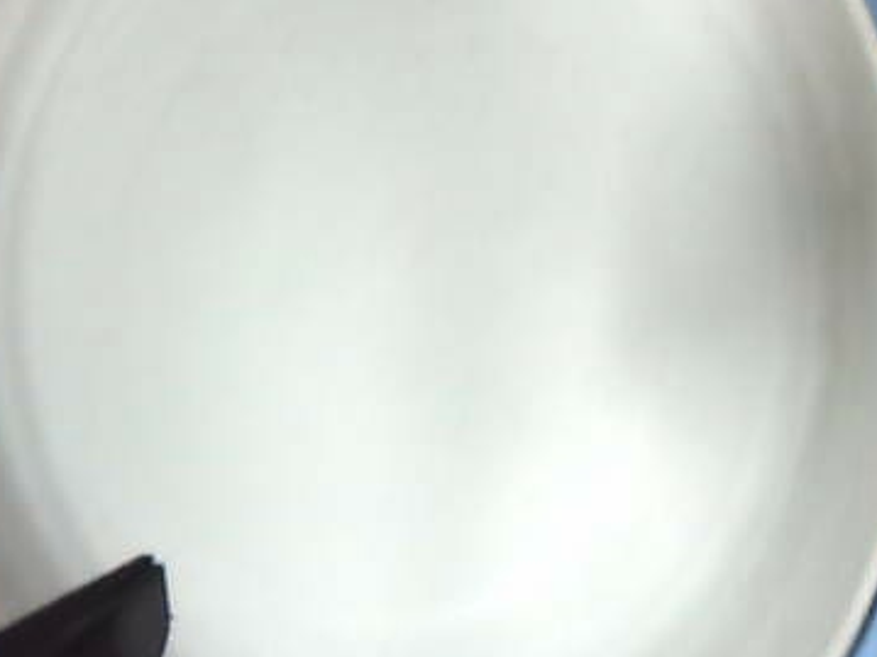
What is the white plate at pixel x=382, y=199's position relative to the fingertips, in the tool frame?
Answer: 1.5 in to the left, 0.7 in up and 3.9 in forward in the gripper frame.
